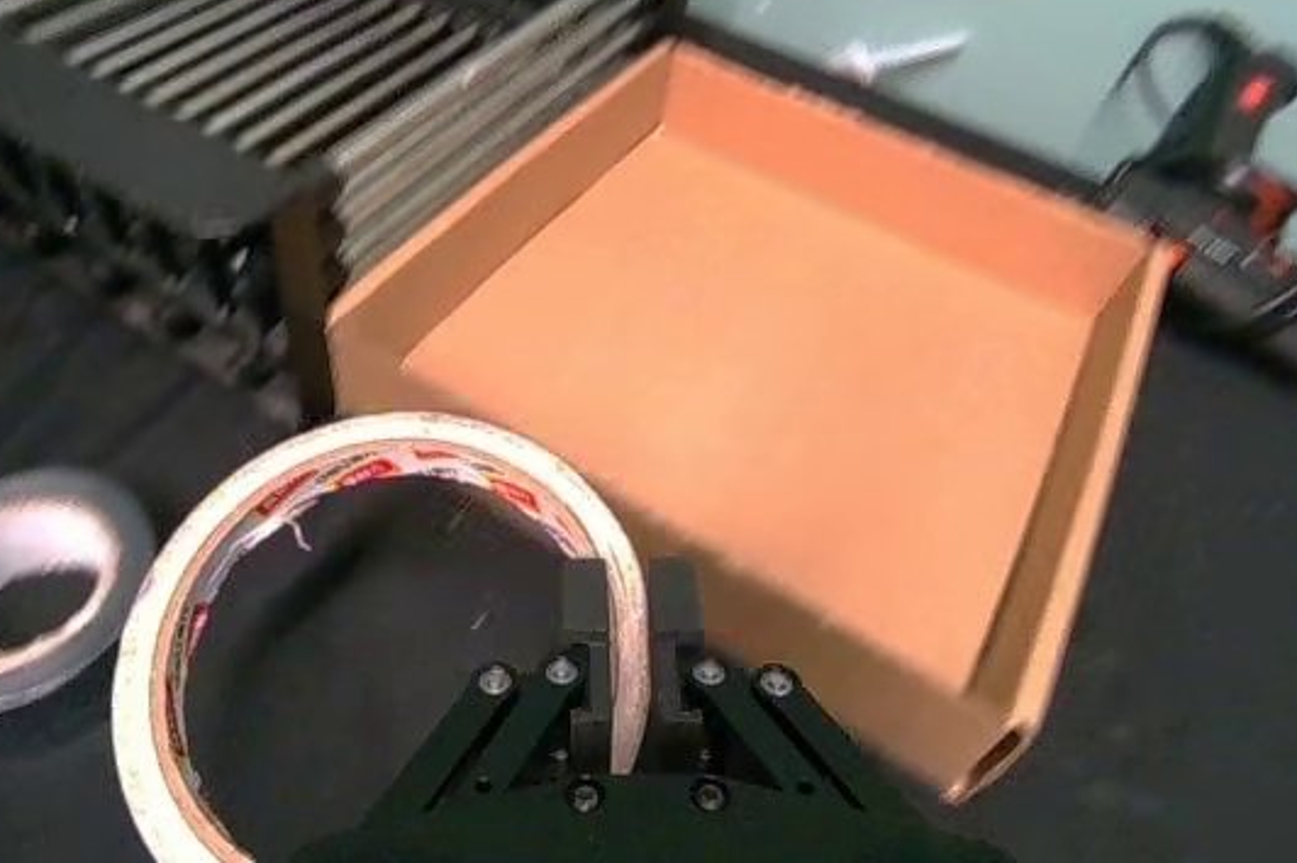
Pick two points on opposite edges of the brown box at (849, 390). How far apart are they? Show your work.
Real size ~ 20.4 cm
Edge pixels: (504, 168), (1090, 545)
Apparent size = sqrt((1090 - 504)**2 + (545 - 168)**2) = 697 px
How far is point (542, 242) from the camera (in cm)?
35.6
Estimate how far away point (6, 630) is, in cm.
23.3
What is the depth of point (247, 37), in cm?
42.8
